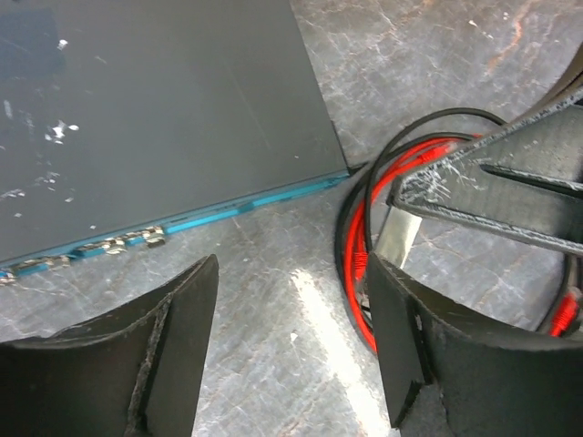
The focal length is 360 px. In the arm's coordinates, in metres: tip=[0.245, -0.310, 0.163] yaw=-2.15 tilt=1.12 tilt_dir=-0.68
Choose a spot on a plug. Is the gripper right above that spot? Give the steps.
Plug: at (397, 238)
Where the gripper would land: (258, 284)
Error right in the image ≈ 0.043 m
Error up in the image ≈ 0.010 m
Image right, in the arm's axes = (cos(yaw), sin(yaw)) = (cos(-2.15), sin(-2.15)) = (-0.547, -0.837)
Image up, in the arm's axes = (-sin(yaw), cos(yaw)) = (0.837, -0.547)
Move = error right * image right + error up * image up = 0.043 * (-0.547, -0.837) + 0.010 * (0.837, -0.547) = (-0.015, -0.041) m
New position = tip + move = (0.245, -0.310) + (-0.015, -0.041) = (0.230, -0.351) m
Distance to move = sqrt((-0.015)^2 + (-0.041)^2) = 0.044 m
Lined up (within 0.02 m)? 0.044 >= 0.02, so no
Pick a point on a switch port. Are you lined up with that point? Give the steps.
Switch port: at (118, 244)
Where the gripper would land: (258, 284)
Error right in the image ≈ -0.104 m
Error up in the image ≈ 0.026 m
Image right, in the arm's axes = (cos(yaw), sin(yaw)) = (cos(-2.15), sin(-2.15)) = (-0.547, -0.837)
Image up, in the arm's axes = (-sin(yaw), cos(yaw)) = (0.837, -0.547)
Move = error right * image right + error up * image up = -0.104 * (-0.547, -0.837) + 0.026 * (0.837, -0.547) = (0.079, 0.073) m
New position = tip + move = (0.245, -0.310) + (0.079, 0.073) = (0.324, -0.237) m
Distance to move = sqrt(0.079^2 + 0.073^2) = 0.108 m
Lined up (within 0.02 m)? 0.108 >= 0.02, so no
